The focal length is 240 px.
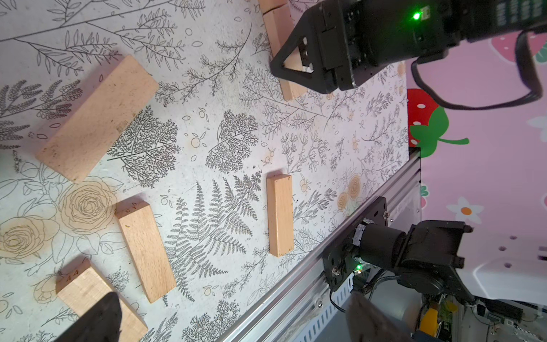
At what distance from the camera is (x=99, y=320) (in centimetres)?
7.2

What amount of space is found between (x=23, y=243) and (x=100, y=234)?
0.045 m

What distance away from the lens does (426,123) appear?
0.603 metres

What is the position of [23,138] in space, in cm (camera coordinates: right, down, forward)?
(-15.7, -1.9, 12.9)

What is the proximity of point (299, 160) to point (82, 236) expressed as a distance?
24.6cm

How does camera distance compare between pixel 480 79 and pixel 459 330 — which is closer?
pixel 480 79

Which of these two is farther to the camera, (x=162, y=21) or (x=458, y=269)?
(x=458, y=269)

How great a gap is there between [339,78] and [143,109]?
15.9cm

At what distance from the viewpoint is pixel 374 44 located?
7.71 inches

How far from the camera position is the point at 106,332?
0.076m

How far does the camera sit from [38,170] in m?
0.136

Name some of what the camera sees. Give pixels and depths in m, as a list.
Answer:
- loose blocks (146, 251): 0.180 m

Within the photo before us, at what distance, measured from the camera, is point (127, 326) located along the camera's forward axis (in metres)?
0.176

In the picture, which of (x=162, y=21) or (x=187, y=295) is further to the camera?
(x=187, y=295)

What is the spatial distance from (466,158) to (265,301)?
0.527m

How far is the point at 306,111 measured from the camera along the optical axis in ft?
1.065

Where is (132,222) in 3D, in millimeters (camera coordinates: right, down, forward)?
(-107, 37, 170)

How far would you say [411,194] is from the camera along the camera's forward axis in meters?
0.615
